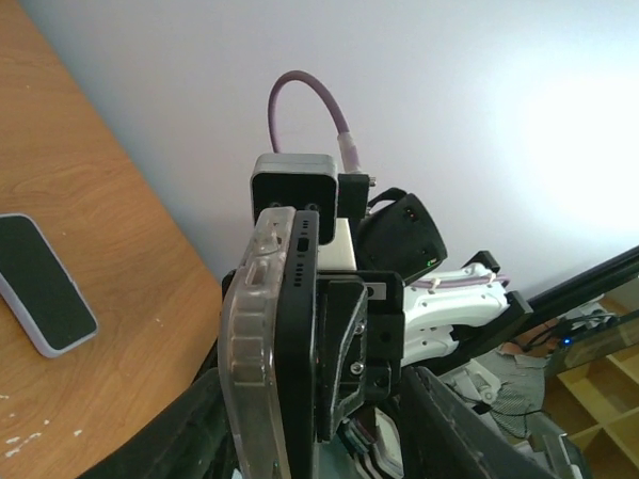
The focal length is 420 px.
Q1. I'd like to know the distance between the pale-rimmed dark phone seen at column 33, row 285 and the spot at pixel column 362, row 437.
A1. 716 mm

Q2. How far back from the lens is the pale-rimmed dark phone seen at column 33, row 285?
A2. 399 mm

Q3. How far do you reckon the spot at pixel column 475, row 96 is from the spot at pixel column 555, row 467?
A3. 658 mm

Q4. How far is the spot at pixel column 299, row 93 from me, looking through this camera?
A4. 737 mm

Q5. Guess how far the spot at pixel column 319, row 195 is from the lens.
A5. 204 mm

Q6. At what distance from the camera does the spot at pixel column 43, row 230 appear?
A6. 464 mm

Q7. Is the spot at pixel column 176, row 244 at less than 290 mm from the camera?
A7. no

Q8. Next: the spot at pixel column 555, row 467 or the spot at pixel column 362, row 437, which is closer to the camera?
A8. the spot at pixel column 555, row 467

